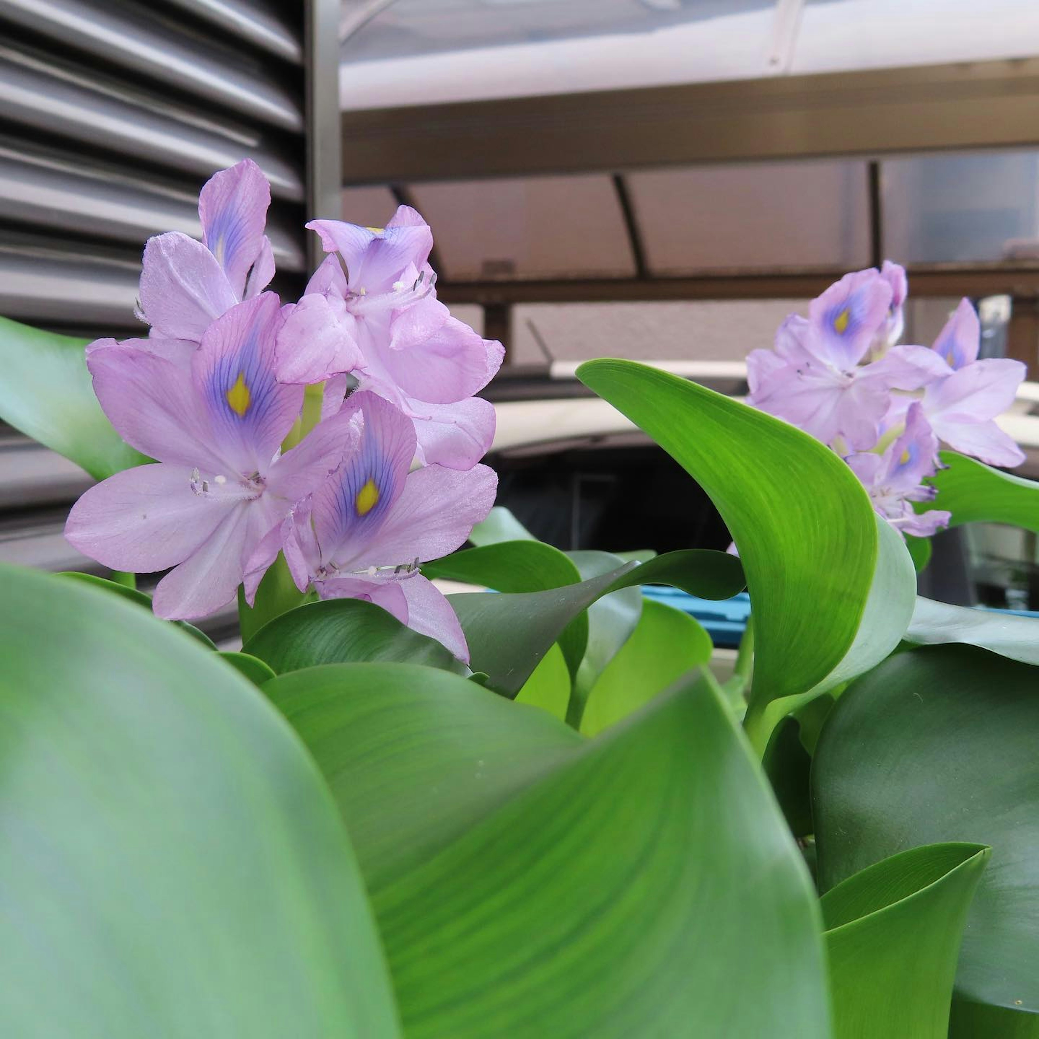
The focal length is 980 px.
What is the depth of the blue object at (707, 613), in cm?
100.1
